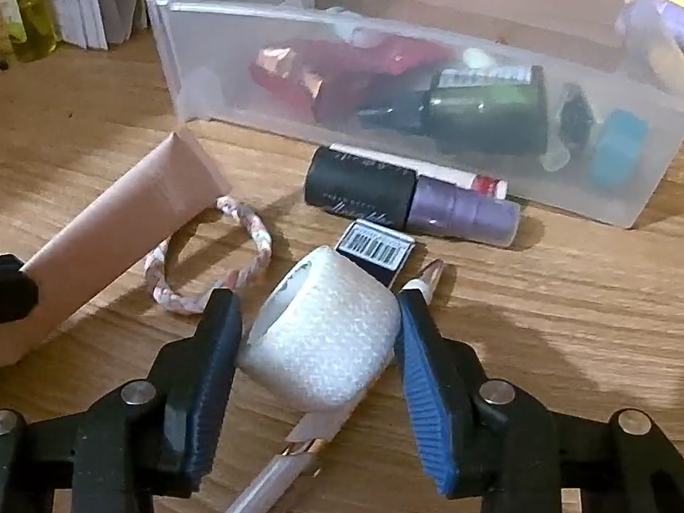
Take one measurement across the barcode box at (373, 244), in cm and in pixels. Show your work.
Real size ≈ 3.0 cm
Endpoints: (347, 227), (407, 267)
Apparent size = sqrt((407 - 347)^2 + (267 - 227)^2) = 72 px
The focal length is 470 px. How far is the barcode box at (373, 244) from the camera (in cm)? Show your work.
Depth = focal length * real size / apparent size = 470 * 3.0 / 72 = 19.6 cm
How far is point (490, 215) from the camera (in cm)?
18.0
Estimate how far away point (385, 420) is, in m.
0.139
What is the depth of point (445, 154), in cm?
20.9
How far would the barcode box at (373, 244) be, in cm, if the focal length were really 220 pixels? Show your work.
Depth = focal length * real size / apparent size = 220 * 3.0 / 72 = 9.2 cm
